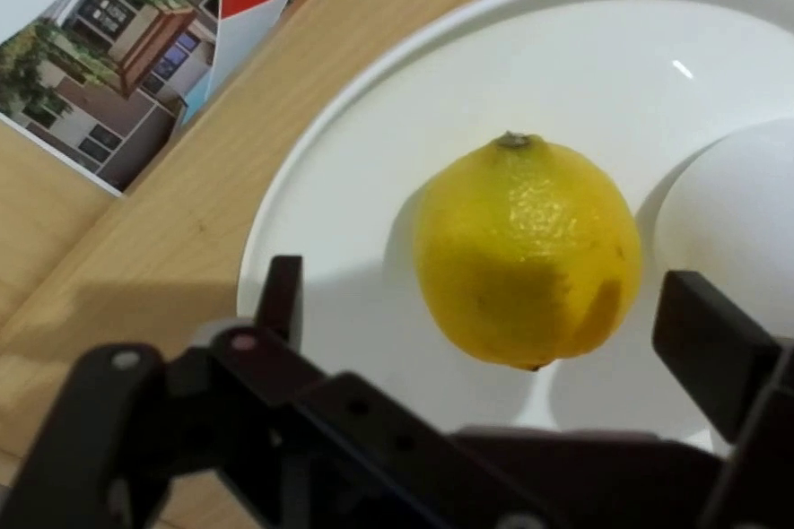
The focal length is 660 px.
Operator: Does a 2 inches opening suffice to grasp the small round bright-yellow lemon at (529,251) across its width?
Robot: no
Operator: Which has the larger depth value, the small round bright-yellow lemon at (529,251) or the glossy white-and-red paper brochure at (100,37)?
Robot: the glossy white-and-red paper brochure
